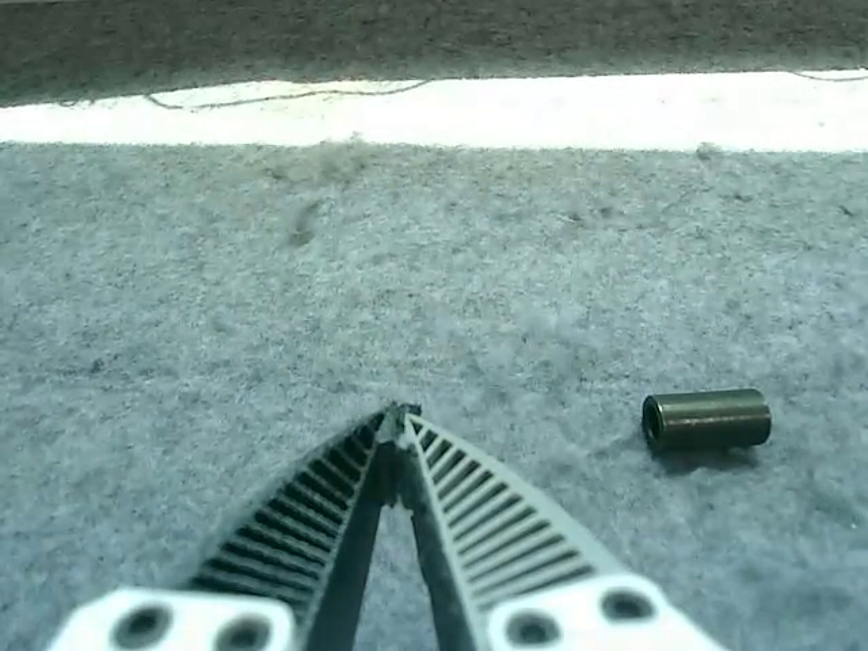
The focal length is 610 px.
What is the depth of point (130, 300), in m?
0.254
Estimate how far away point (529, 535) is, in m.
0.092
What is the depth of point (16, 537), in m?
0.196
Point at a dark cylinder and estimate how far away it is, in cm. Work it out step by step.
Position in the image: (712, 419)
Edge pixels: (705, 393), (708, 450)
Size in pixels = √((708 − 705)² + (450 − 393)²) = 57 px
True size ≈ 1.8 cm
Distance from the camera = focal length × true size ÷ size in pixels = 610 × 1.8 ÷ 57 = 19.3 cm
